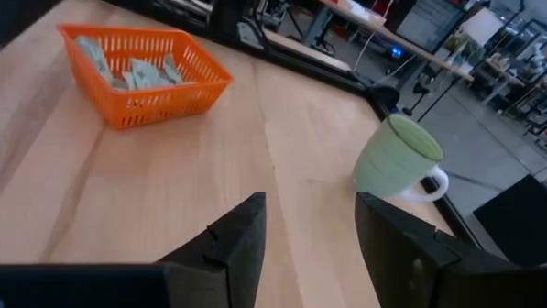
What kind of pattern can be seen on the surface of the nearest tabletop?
It has a light wood grain with some darker streaks.
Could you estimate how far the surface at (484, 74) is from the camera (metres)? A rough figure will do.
4.5 m
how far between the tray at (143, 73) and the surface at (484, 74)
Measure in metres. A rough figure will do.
5.5 m
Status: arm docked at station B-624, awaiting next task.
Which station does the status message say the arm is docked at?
Station B-624
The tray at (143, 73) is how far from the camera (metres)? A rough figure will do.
0.3 m
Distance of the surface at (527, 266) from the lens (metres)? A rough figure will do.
2.1 m
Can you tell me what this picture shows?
A gripper reaches over a wooden table holding an orange basket with some small pale packets and a light green mug, with a cluttered workspace in the background.
